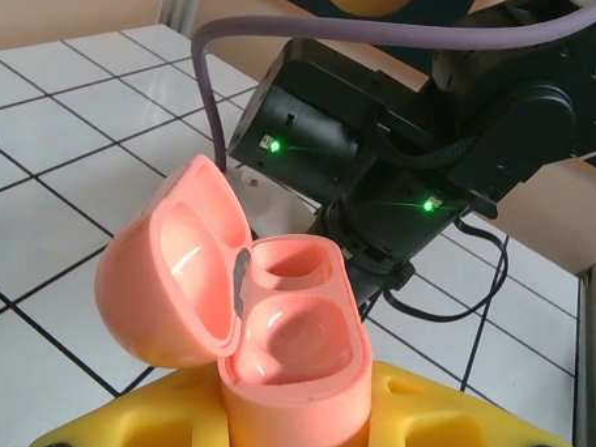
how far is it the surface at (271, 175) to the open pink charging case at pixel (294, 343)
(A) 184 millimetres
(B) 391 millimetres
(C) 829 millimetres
A
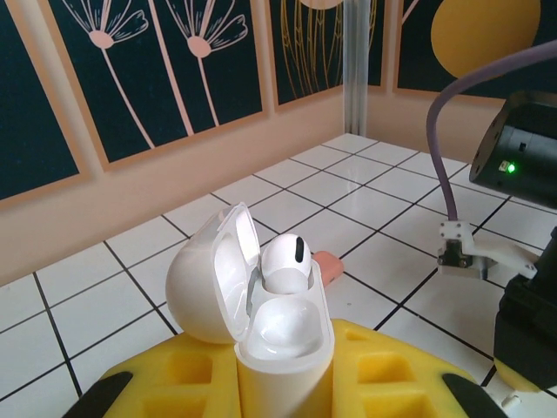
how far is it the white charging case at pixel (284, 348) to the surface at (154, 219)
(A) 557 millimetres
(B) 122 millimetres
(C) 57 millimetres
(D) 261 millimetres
A
